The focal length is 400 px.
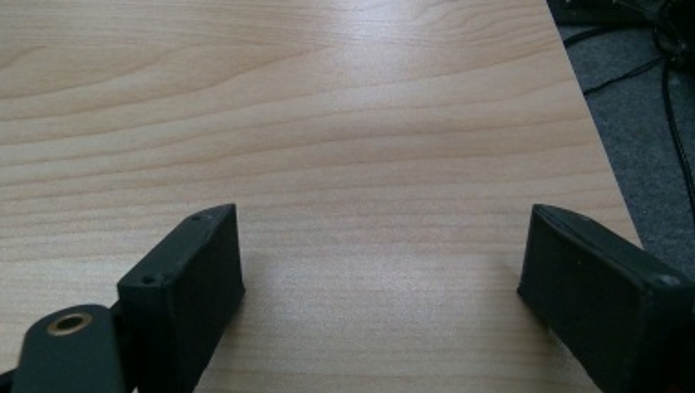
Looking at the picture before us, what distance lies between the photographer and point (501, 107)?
13.4 cm

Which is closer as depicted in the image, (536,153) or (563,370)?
(563,370)

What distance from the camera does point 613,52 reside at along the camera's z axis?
1.158 m

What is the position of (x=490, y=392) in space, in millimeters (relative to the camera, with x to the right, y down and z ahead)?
(33, 45, 91)

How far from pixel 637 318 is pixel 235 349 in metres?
0.082

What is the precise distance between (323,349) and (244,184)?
53mm

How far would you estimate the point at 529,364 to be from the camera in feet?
0.308

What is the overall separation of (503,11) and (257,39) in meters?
0.098

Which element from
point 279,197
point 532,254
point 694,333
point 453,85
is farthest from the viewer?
point 453,85

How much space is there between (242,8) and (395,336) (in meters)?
0.139

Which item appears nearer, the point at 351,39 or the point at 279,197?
the point at 279,197

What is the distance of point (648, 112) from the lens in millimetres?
1039

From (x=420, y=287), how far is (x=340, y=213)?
30 mm

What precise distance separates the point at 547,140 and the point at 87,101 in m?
0.154

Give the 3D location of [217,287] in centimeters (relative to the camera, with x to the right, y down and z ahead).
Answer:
(-2.5, 1.8, 7.7)

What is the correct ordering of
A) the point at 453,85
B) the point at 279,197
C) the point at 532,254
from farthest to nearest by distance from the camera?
1. the point at 453,85
2. the point at 279,197
3. the point at 532,254

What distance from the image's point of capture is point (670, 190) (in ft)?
3.009

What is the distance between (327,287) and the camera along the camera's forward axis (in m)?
0.104

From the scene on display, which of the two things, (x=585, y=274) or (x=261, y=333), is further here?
(x=261, y=333)

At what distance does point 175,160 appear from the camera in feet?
0.409

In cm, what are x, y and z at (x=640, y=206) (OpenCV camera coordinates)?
(66.6, 2.3, 89.4)

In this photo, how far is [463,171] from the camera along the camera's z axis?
0.399 ft

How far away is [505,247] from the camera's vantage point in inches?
4.30
